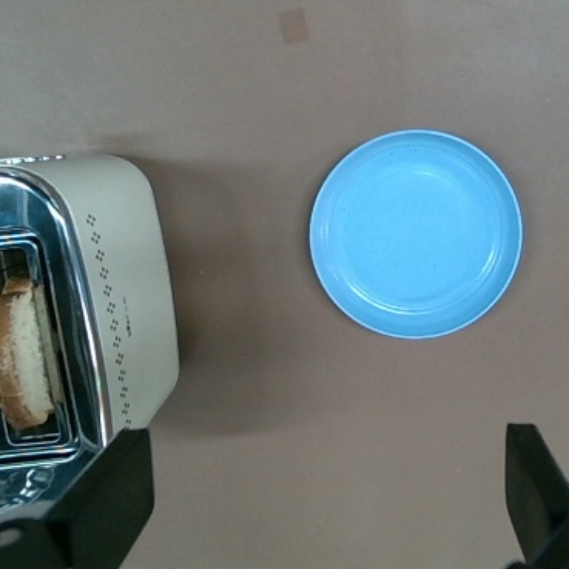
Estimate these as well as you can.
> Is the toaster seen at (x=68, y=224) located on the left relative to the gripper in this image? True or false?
true
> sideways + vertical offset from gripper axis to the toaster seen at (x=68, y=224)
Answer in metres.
It's 0.19 metres to the left and 0.03 metres up.
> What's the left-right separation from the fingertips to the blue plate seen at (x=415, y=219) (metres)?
It comes to 0.05 metres to the right.
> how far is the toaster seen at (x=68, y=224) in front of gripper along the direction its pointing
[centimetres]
The toaster seen at (x=68, y=224): 24 centimetres.
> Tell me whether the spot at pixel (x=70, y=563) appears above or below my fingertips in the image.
In the image, the spot at pixel (x=70, y=563) is below the fingertips.
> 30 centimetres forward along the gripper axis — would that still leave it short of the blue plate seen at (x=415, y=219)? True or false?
true
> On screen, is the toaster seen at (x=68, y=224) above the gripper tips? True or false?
True.
